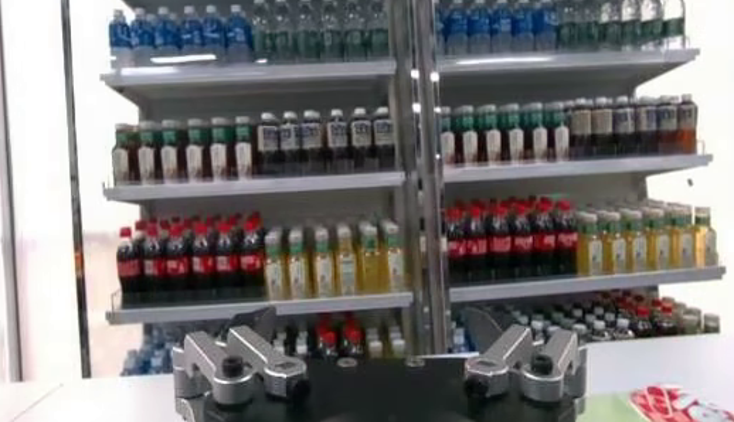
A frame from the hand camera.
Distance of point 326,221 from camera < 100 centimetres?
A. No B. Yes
A
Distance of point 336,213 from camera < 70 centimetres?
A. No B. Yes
A
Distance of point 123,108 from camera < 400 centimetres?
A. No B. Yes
B
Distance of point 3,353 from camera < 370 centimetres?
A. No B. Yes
B
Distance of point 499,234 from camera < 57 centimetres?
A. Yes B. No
B
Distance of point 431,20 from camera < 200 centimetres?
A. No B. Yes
B
